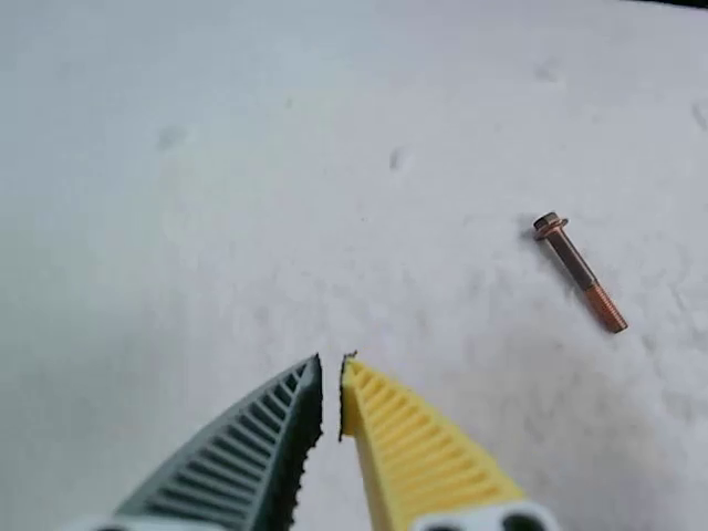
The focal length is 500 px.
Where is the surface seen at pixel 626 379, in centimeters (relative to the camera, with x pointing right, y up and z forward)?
(13.6, -5.6, 25.0)

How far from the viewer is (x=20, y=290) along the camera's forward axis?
0.831ft

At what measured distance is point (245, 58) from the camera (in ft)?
1.10

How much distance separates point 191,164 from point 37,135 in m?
0.10

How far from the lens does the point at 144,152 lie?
29.5 centimetres

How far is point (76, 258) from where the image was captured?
0.859 feet

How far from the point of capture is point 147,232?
10.64 inches

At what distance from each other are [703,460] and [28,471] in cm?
30.8

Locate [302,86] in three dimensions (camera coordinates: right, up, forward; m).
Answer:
(-0.034, 0.118, 0.326)

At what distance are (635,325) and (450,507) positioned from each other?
0.750 ft

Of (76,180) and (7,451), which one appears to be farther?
(76,180)

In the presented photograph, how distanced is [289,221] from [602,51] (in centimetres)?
26.2

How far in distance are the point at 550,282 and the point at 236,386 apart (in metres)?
0.17

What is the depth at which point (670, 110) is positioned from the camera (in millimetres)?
336

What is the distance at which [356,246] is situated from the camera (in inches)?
10.80

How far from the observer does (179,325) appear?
0.815 feet

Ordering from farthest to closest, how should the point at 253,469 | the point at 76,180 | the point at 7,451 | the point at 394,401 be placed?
the point at 76,180 → the point at 7,451 → the point at 394,401 → the point at 253,469

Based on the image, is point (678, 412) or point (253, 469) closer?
point (253, 469)

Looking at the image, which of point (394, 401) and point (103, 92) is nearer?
point (394, 401)

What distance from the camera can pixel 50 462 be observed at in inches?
8.63

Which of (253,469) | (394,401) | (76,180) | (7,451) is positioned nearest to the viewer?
(253,469)

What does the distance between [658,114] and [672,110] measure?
0.01 meters

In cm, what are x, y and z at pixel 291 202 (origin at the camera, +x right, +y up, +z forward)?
(-3.6, 3.7, 28.4)
